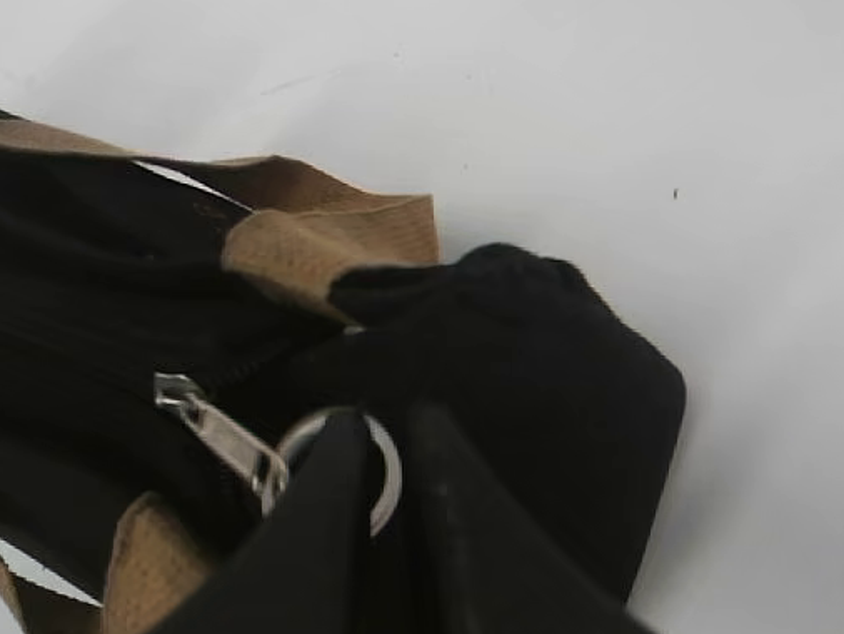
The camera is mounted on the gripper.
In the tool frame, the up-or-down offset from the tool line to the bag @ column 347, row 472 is 1.5 centimetres up.
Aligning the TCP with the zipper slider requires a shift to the left.
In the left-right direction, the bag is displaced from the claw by 0.5 centimetres left.
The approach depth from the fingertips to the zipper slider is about 2.9 centimetres.
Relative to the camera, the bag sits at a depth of 9.7 centimetres.
